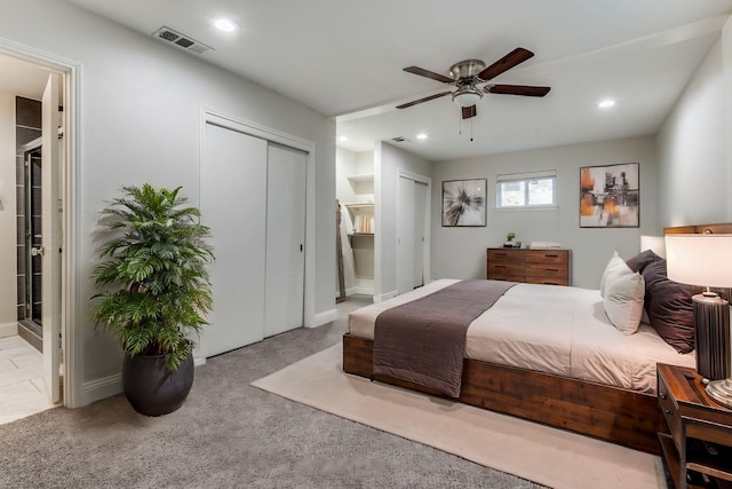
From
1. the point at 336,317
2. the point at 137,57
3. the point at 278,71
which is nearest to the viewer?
the point at 137,57

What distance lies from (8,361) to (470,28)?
4.63 m

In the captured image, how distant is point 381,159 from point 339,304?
237 cm

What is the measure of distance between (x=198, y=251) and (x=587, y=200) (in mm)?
5645

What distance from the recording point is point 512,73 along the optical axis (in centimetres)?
308

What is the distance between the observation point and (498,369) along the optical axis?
7.04ft

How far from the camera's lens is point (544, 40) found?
2.58 metres

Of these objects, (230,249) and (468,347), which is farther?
(230,249)

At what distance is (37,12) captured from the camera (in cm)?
206

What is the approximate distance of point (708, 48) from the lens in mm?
2660

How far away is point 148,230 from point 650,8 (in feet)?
11.5

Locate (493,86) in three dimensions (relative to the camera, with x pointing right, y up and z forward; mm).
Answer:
(1065, 1319, 2875)

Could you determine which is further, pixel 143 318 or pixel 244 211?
pixel 244 211

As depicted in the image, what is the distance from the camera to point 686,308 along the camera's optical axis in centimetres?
182

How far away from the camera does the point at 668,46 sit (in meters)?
2.65

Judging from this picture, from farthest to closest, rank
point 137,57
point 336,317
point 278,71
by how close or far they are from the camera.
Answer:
point 336,317 > point 278,71 > point 137,57

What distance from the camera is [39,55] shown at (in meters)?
2.06

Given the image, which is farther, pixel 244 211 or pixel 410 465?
pixel 244 211

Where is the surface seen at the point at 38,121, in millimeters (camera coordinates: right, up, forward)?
(-3612, 1349, 3793)

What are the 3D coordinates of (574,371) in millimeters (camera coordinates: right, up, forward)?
(1176, -716, 1939)

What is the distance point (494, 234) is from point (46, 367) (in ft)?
19.9

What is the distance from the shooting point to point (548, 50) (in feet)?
8.90

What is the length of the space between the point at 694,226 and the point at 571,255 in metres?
2.84
